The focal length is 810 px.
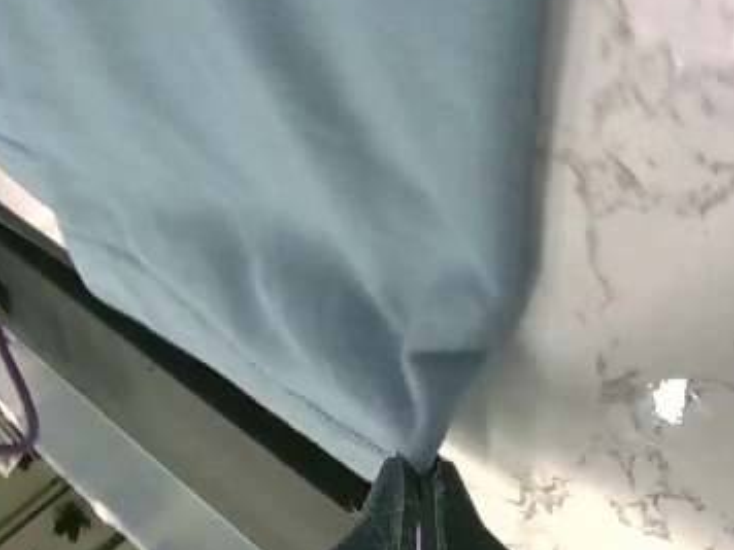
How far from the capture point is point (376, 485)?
0.126 metres

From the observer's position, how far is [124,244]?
8.68 inches

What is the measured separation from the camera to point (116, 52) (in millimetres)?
161

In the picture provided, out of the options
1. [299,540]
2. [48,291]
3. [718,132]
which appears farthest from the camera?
[48,291]

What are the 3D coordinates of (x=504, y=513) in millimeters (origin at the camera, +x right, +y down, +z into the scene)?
(31, 54, 177)

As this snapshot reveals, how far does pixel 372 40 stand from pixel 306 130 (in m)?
0.024

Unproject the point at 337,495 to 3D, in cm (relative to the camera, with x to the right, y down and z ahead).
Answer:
(-1.0, 7.2, 25.8)

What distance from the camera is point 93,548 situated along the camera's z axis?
381.1 centimetres

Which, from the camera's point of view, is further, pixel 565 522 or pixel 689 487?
pixel 565 522

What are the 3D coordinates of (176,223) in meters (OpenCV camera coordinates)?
(-0.043, -0.011, 0.189)

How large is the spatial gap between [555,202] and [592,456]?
5.3cm

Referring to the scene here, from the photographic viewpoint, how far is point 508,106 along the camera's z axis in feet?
0.328

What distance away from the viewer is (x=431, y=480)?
0.127 meters

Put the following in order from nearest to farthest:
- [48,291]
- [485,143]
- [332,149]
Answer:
[485,143] → [332,149] → [48,291]

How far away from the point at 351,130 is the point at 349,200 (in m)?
0.013

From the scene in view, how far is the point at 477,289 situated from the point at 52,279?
27.3cm

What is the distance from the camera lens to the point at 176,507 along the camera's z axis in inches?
18.53

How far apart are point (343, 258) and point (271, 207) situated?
20 millimetres

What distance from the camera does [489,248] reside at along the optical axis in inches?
4.59

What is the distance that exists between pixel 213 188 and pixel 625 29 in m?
0.104

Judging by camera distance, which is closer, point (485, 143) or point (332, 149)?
point (485, 143)

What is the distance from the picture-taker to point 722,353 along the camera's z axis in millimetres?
101

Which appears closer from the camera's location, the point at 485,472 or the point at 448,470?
the point at 448,470
